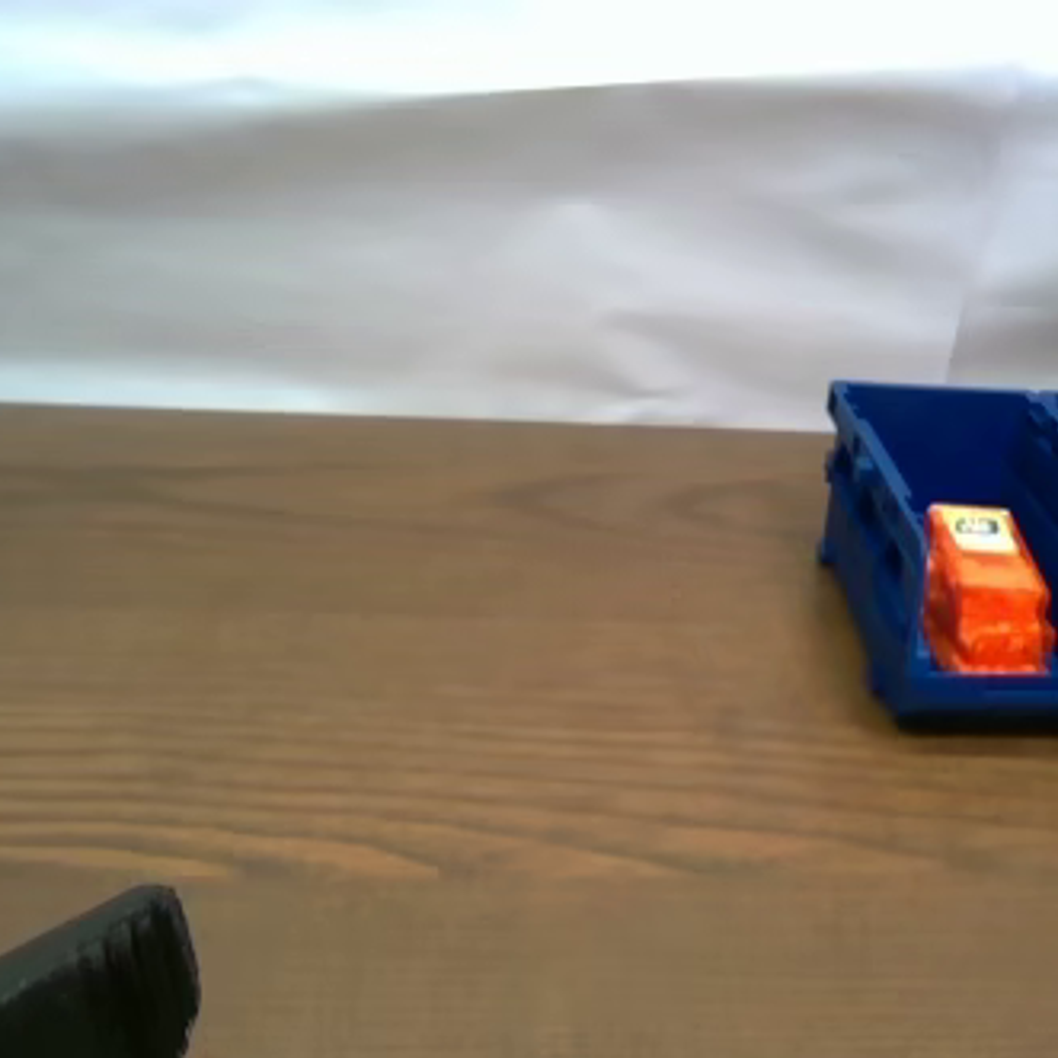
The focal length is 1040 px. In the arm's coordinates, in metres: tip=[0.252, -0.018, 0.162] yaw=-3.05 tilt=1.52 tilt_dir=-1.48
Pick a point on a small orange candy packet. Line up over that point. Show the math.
Small orange candy packet: at (986, 596)
Going straight down, the gripper lands: below the image
Gap right in the image ~ 0.113 m
Gap up in the image ~ 0.290 m
Image right, in the arm's axes = (cos(yaw), sin(yaw)) = (cos(-3.05), sin(-3.05)) = (-0.996, -0.091)
Image up, in the arm's axes = (-sin(yaw), cos(yaw)) = (0.091, -0.996)
Move = gap right * image right + gap up * image up = 0.113 * (-0.996, -0.091) + 0.290 * (0.091, -0.996) = (-0.086, -0.299) m
New position = tip + move = (0.252, -0.018) + (-0.086, -0.299) = (0.166, -0.317) m
Distance to move = sqrt((-0.086)**2 + (-0.299)**2) = 0.311 m
Already lined up (within 0.02 m)? 0.311 >= 0.02, so no
